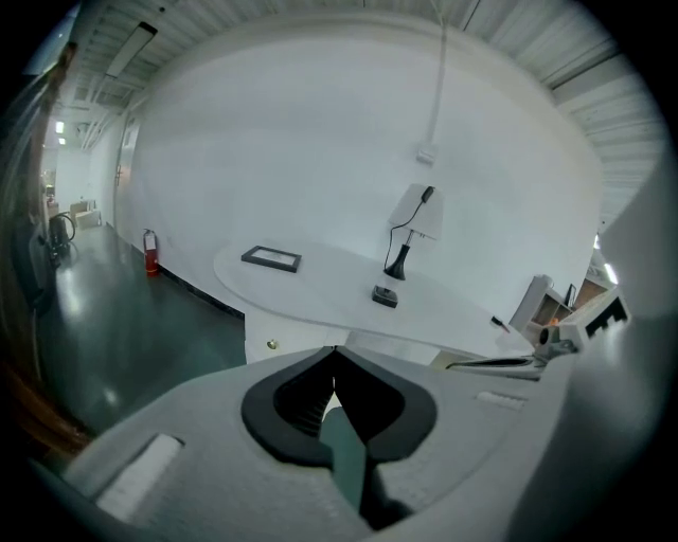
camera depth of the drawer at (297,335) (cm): 37.1
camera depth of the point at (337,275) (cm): 48.3
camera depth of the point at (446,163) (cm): 60.9
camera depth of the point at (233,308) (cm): 107.2
